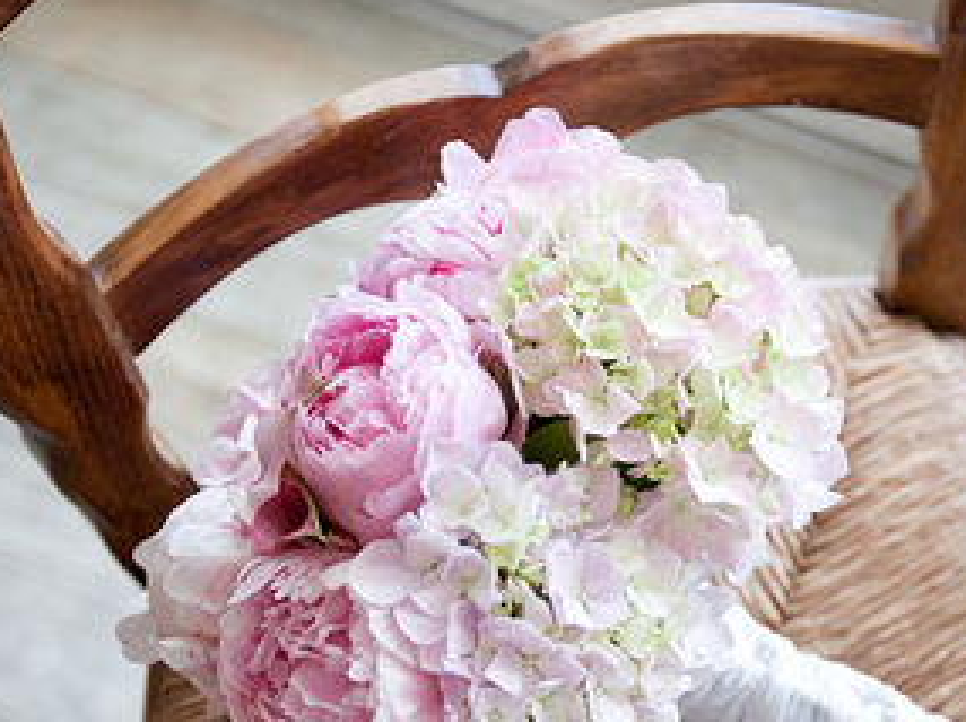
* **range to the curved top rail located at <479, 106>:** 25.4 inches
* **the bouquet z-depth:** 20.7 inches
